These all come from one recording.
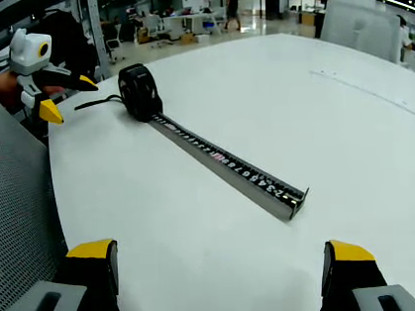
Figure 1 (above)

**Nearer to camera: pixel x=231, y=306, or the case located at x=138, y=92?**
pixel x=231, y=306

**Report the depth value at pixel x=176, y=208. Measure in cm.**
19.6 cm

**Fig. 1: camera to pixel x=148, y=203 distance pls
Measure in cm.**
20.4 cm

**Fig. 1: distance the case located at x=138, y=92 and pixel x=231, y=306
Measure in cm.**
30.5 cm

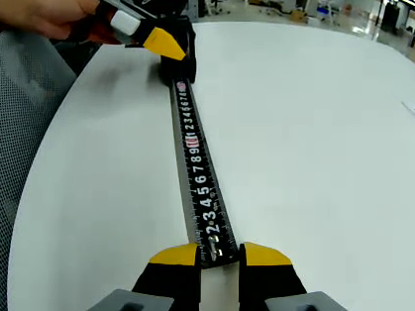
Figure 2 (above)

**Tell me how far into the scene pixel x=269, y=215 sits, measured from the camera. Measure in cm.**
15.0 cm

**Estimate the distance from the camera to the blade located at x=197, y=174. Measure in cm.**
16.3 cm

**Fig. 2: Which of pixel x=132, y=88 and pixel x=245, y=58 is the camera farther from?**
pixel x=245, y=58

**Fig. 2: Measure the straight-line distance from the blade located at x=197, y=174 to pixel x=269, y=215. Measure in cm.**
6.4 cm

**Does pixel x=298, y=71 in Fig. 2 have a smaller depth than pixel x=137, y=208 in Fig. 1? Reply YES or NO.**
NO

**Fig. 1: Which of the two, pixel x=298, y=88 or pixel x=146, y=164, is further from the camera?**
pixel x=298, y=88

